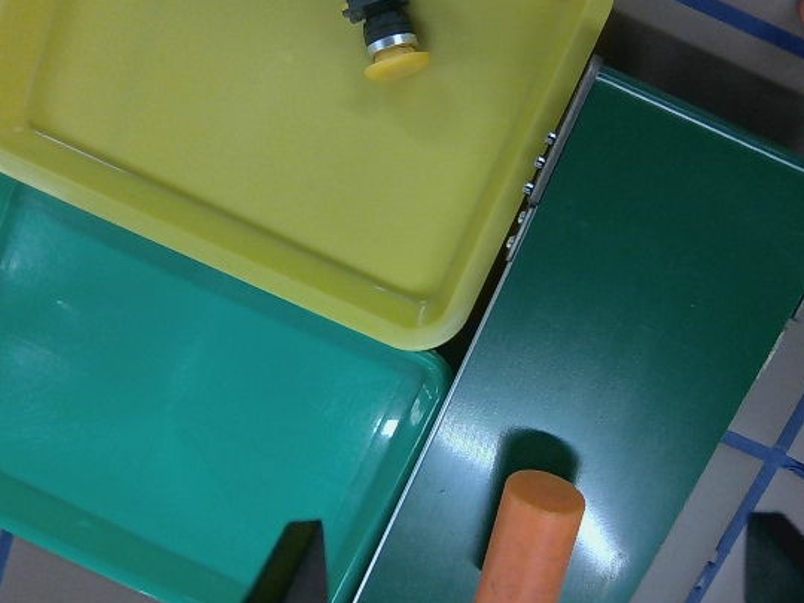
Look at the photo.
> The cylinder at pixel (541,506): how far in front of the fingers, along the direction the hand points?
[A] 9cm
[B] 14cm
[C] 21cm
C
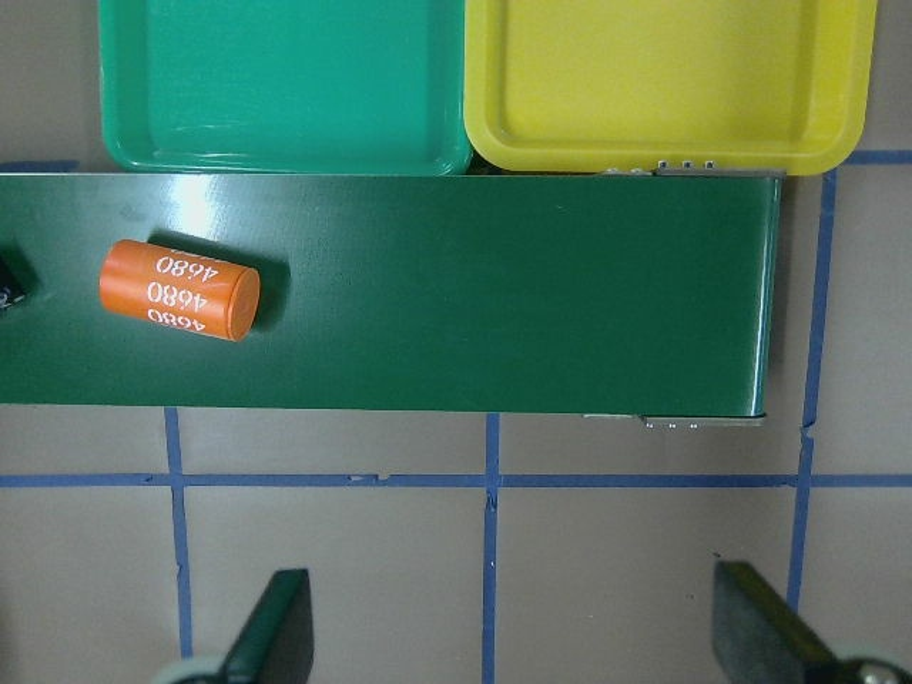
> The cylinder at pixel (163,285): how far in front of the fingers, along the direction the hand points?
[A] 24cm
[B] 46cm
[C] 86cm
A
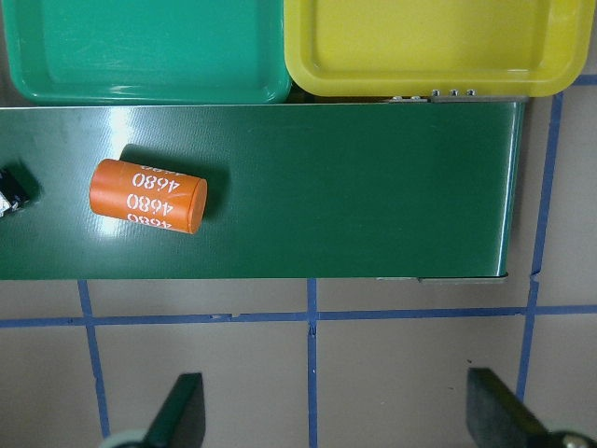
> The cylinder: how far in front of the fingers, along the direction the hand points?
[A] 11cm
[B] 33cm
[C] 19cm
[D] 7cm
C
